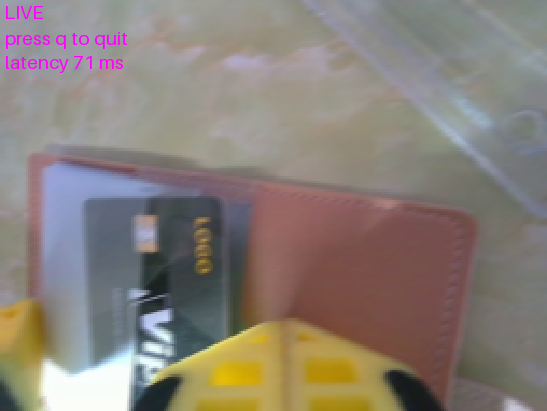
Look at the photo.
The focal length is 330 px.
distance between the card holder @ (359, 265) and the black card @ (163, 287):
6.2cm
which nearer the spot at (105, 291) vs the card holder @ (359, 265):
the card holder @ (359, 265)
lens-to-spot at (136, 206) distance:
11.1cm
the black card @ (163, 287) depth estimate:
10.7cm
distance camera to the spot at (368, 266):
8.9cm
